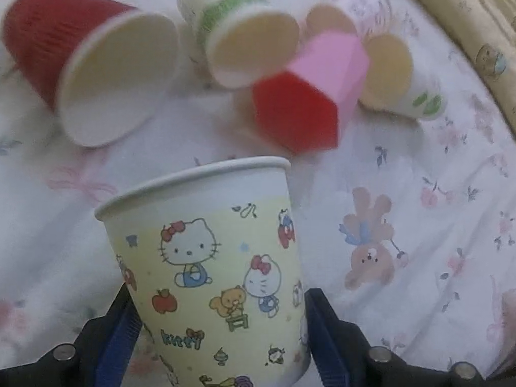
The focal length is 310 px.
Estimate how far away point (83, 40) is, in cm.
11.7
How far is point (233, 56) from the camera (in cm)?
18.9
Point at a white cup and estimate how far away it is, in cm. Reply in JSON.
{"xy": [246, 37], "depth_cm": 17.7}
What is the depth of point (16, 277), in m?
0.152
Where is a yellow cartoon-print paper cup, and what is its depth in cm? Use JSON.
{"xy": [204, 241], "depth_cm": 8.3}
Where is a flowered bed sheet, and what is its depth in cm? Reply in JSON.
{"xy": [415, 229], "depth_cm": 22.5}
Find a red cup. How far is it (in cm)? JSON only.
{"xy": [97, 58], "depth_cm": 13.3}
